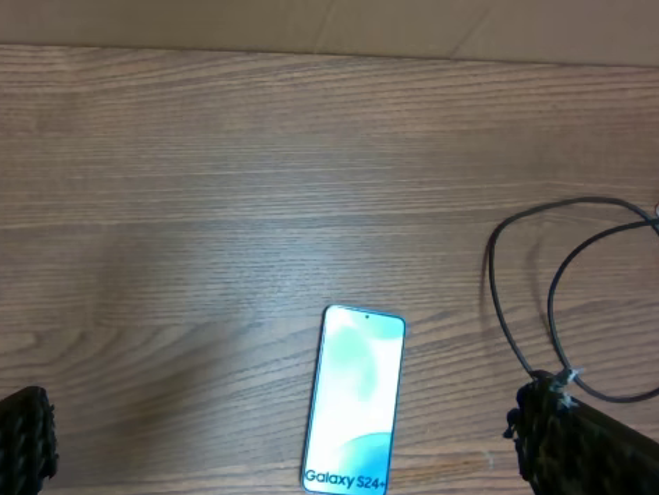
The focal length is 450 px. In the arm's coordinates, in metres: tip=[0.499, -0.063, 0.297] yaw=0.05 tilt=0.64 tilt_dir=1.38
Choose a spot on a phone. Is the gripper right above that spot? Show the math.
Phone: pixel (347, 458)
Spot straight below the gripper: (208, 348)
Offset right in the picture ~ 0.121 m
Offset up in the picture ~ -0.091 m
Picture right, in the arm's axes = (cos(yaw), sin(yaw)) = (cos(0.05), sin(0.05)) = (0.999, 0.050)
Picture up, in the arm's axes = (-sin(yaw), cos(yaw)) = (-0.050, 0.999)
Move = offset right * picture right + offset up * picture up = 0.121 * (0.999, 0.050) + (-0.091) * (-0.050, 0.999) = (0.125, -0.085) m
New position = tip + move = (0.499, -0.063) + (0.125, -0.085) = (0.624, -0.148) m
Distance to move = sqrt(0.125**2 + (-0.085)**2) = 0.151 m
Lined up (within 0.02 m)? 0.151 >= 0.02, so no
